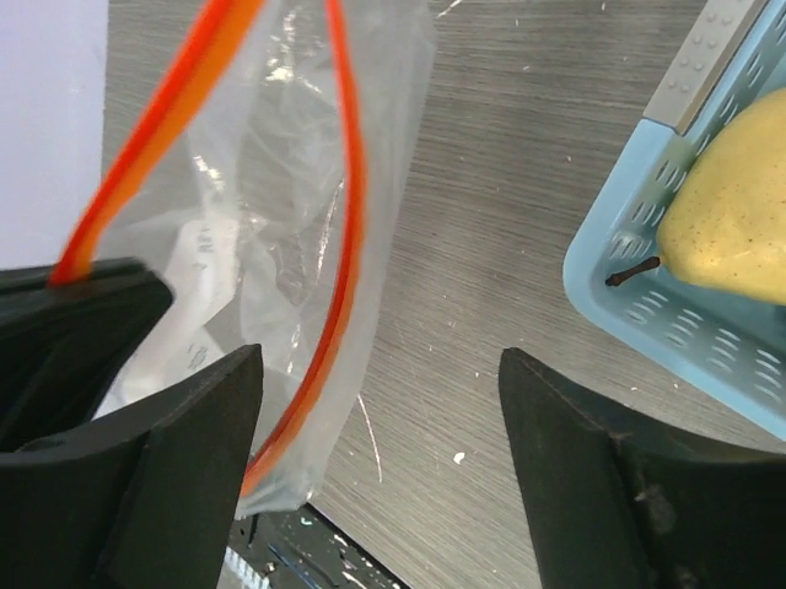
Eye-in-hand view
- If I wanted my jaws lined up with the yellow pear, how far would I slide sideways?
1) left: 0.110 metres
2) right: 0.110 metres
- 2
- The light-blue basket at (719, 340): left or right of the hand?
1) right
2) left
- 1
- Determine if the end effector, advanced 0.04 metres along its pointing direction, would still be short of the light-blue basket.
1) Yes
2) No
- 2
